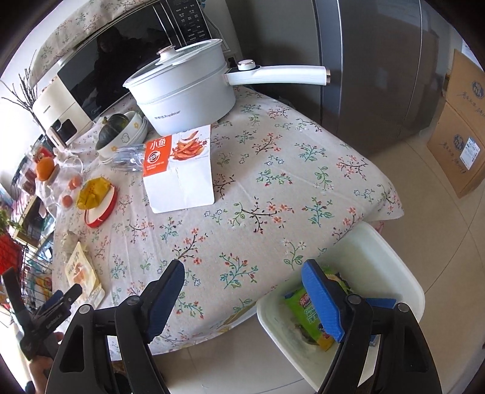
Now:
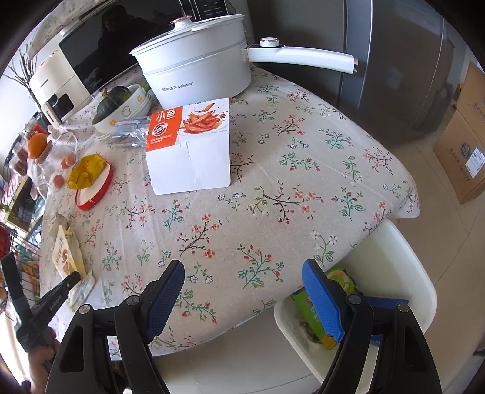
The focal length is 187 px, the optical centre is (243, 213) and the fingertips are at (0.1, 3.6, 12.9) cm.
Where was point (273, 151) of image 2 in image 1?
[252, 169]
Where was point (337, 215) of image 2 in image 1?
[306, 223]
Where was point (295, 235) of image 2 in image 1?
[268, 243]
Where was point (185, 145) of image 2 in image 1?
[175, 171]
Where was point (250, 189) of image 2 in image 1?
[231, 205]
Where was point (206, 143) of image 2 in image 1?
[192, 168]
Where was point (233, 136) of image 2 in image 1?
[218, 158]
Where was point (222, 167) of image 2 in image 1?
[207, 187]
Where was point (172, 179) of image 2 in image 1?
[167, 200]
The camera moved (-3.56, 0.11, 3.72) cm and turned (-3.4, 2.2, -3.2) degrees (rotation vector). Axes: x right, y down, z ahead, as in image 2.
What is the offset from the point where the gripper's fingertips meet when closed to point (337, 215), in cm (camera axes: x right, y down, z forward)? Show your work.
Same point in image 1: (306, 223)
Lens distortion: too large to triangulate
Depth ≈ 19.3 cm
Right of the camera ≈ 10.6 cm
Down from the camera ≈ 0.3 cm
From the fingertips = (right, down, depth) - fingertips = (10.6, 0.3, 19.3) - (0.1, 3.6, 12.9) = (10.5, -3.3, 6.4) cm
Between the fingers? no
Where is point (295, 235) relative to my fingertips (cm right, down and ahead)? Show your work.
Same point in image 1: (268, 243)
Lens distortion: small
Without the rotation = (268, 243) rotated by (3.4, -2.2, 3.2) degrees = (259, 233)
Parallax in x = 259 - 295 = -36 px
Pixels from centre = 259 - 243 = 16 px
Depth = (focal length · move right - pixels from centre · move ahead) / parallax = (187 · (-3.56) - 16 · 3.72) / (-36) = (-665.72 - 59.52) / (-36) = -725.24 / (-36) = 20.1 cm
Right of the camera ≈ 5.8 cm
Down from the camera ≈ 2.5 cm
From the fingertips = (right, down, depth) - fingertips = (5.8, 2.5, 20.1) - (0.1, 3.6, 12.9) = (5.7, -1.1, 7.2) cm
Between the fingers? no
